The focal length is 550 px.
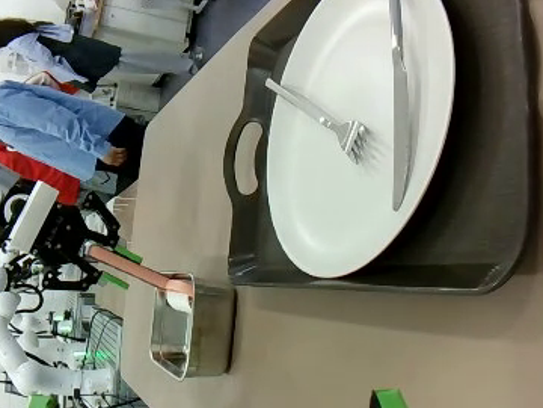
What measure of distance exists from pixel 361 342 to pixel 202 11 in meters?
4.318

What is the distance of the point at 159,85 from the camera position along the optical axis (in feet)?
17.048

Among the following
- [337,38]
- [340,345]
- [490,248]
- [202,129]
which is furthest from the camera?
[202,129]

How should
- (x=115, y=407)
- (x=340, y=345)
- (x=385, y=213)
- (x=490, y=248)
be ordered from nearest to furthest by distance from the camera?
(x=490, y=248) → (x=385, y=213) → (x=340, y=345) → (x=115, y=407)

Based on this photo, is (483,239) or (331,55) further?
(331,55)

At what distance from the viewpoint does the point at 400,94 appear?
0.373 metres

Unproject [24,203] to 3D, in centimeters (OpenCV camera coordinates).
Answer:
(-27.4, -0.5, 57.0)

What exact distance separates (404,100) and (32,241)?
393mm

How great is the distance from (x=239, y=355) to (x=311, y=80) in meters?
0.310

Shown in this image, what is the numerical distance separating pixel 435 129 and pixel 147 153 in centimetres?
95.8

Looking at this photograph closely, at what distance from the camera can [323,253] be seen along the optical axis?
17.27 inches

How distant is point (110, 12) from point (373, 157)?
13.486 feet

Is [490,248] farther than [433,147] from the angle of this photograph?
No

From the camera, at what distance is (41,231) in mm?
581

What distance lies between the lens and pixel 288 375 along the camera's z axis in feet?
1.621

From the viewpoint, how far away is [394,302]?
380 millimetres

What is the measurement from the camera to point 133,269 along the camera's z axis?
65.8 centimetres

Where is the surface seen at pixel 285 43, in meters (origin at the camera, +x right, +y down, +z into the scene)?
(0.018, -0.178, 0.591)

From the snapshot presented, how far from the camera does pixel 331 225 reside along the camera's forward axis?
1.459 feet

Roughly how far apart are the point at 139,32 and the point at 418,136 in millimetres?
4152

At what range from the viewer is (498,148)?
31.2cm

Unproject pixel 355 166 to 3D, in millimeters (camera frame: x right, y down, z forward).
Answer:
(66, -30, 433)

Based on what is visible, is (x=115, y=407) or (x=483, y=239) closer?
(x=483, y=239)
